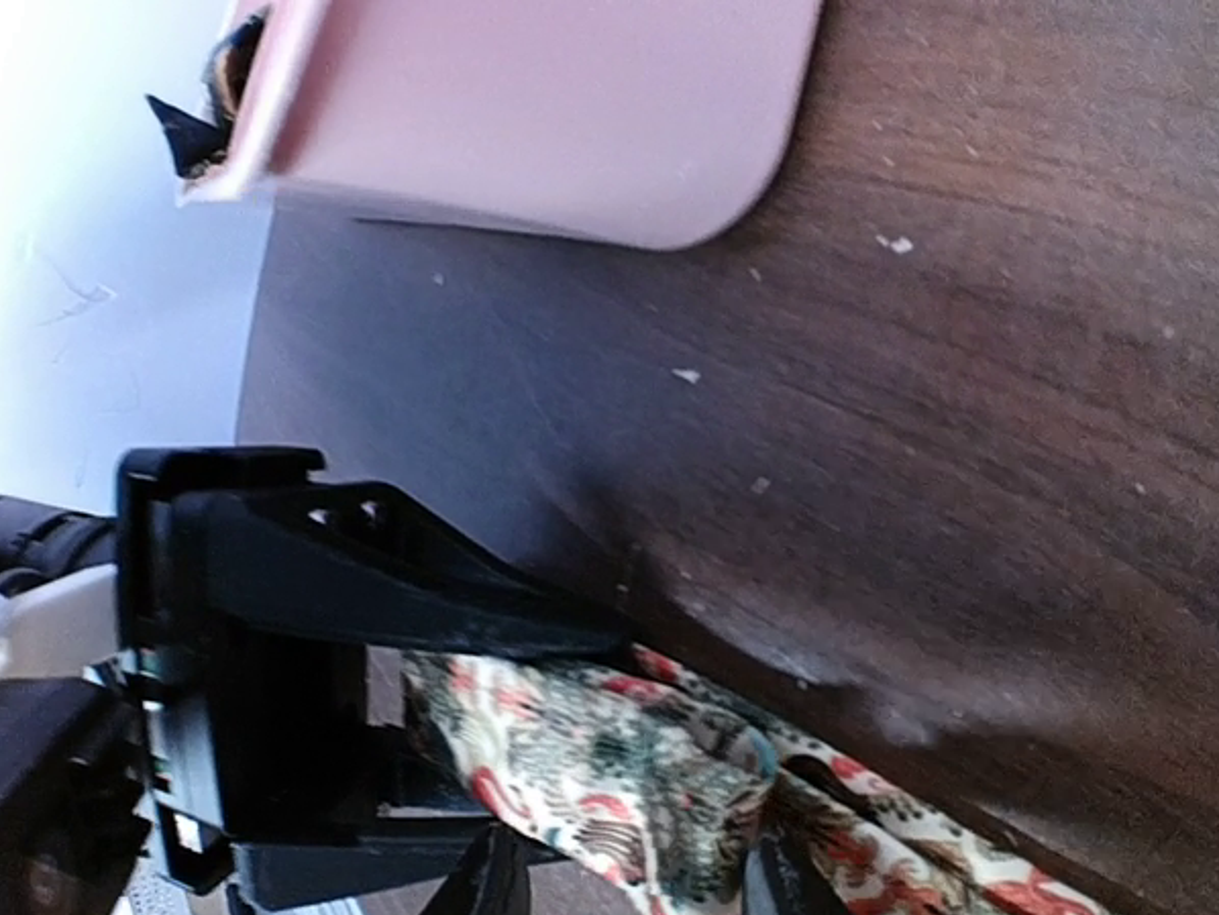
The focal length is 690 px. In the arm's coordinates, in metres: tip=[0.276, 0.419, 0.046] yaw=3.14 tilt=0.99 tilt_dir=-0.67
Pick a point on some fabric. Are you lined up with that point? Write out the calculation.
Fabric: pixel (649, 779)
Going straight down, the gripper lands at: (664, 844)
Gap right in the image ~ -0.006 m
Gap up in the image ~ 0.010 m
Image right, in the arm's axes = (cos(yaw), sin(yaw)) = (cos(3.14), sin(3.14)) = (-1.000, 0.002)
Image up, in the arm's axes = (-sin(yaw), cos(yaw)) = (-0.002, -1.000)
Move = gap right * image right + gap up * image up = -0.006 * (-1.000, 0.002) + 0.010 * (-0.002, -1.000) = (0.006, -0.010) m
New position = tip + move = (0.276, 0.419) + (0.006, -0.010) = (0.282, 0.409) m
Distance to move = sqrt(0.006**2 + (-0.010)**2) = 0.012 m
Lined up (within 0.02 m)? 0.012 < 0.02, so yes
